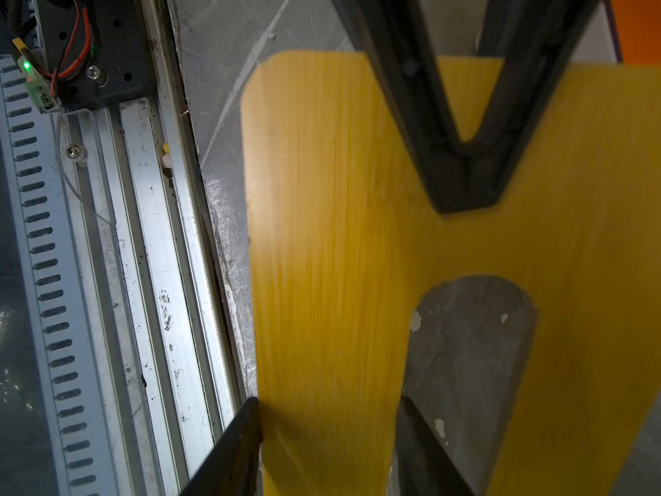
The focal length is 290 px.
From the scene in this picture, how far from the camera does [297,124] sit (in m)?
0.073

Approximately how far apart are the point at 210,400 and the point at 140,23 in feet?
0.851

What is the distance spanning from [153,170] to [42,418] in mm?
176

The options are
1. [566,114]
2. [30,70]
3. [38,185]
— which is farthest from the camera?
[38,185]

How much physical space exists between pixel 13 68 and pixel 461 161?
1.036 ft

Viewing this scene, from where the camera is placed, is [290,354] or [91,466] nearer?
[290,354]

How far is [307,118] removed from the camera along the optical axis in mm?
73

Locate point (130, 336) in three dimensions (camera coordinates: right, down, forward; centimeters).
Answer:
(-14.0, 5.7, 19.8)

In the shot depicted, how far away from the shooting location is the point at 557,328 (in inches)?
3.19

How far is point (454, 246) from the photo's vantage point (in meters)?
0.080

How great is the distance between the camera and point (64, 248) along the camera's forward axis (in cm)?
20.1

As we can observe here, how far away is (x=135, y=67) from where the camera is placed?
0.204 metres

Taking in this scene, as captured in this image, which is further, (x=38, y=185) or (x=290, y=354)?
(x=38, y=185)

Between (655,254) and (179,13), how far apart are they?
30.0cm

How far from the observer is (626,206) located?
0.077m

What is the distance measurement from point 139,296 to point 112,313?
0.021 meters

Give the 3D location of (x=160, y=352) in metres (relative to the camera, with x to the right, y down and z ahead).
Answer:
(-0.121, 0.069, 0.203)

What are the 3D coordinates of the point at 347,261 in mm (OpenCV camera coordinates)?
(5, 3, 79)

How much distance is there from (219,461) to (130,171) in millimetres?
216

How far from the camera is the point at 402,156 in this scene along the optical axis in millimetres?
74

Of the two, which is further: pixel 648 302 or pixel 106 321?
pixel 106 321

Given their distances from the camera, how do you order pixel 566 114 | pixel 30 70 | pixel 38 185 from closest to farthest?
pixel 566 114 < pixel 30 70 < pixel 38 185

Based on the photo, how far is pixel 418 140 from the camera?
0.227ft
